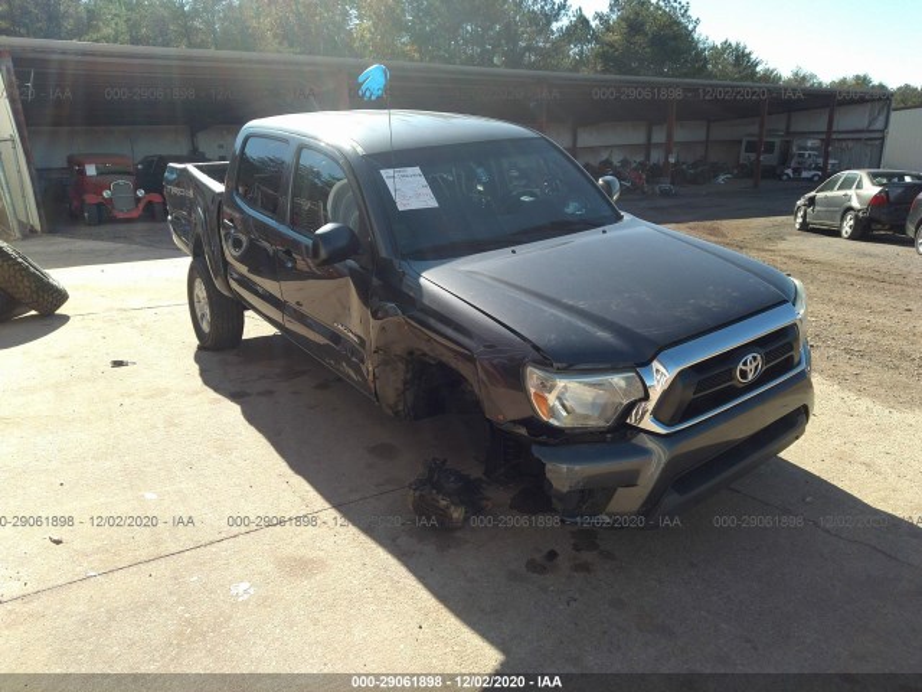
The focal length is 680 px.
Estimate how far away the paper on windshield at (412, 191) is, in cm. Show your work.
Endpoints: (380, 171), (438, 207)
Real size ≈ 36.5 cm
Size in pixels = √((438 - 380)² + (207 - 171)²) = 68 px
Depth = focal length × real size / size in pixels = 680 × 36.5 / 68 = 365.0 cm
